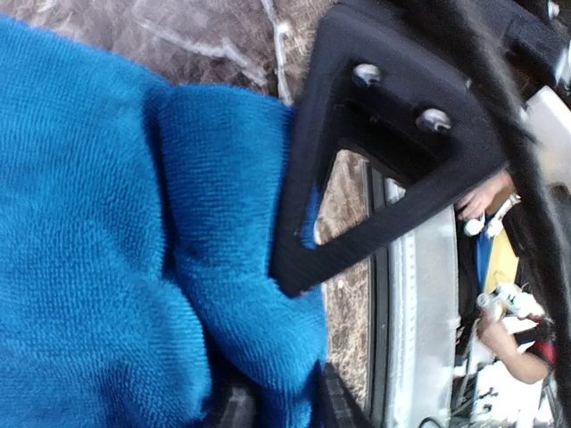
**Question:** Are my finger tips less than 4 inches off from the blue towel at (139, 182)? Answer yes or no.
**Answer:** Yes.

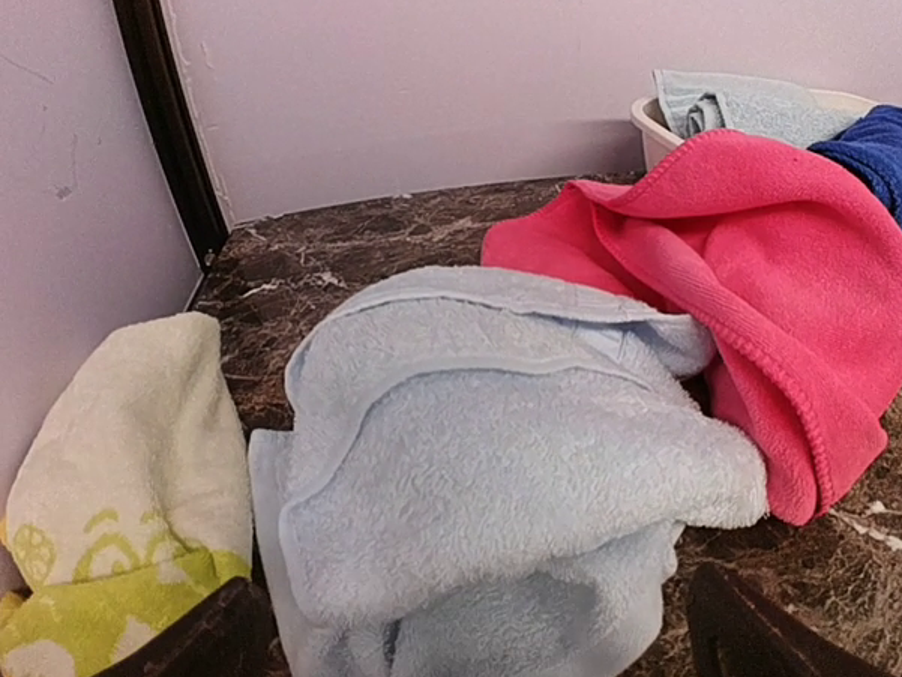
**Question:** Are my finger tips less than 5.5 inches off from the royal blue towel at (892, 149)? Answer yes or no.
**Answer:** No.

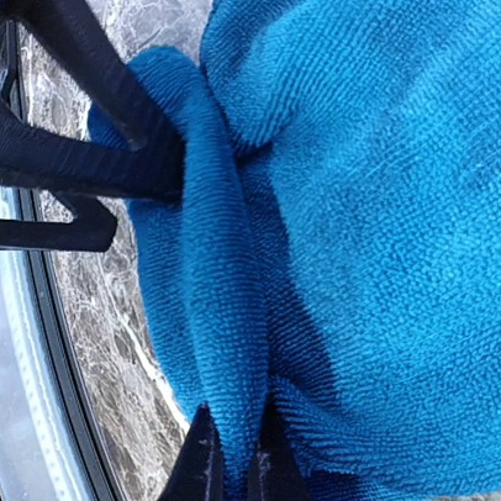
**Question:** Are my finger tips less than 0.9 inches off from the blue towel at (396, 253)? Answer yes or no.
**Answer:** No.

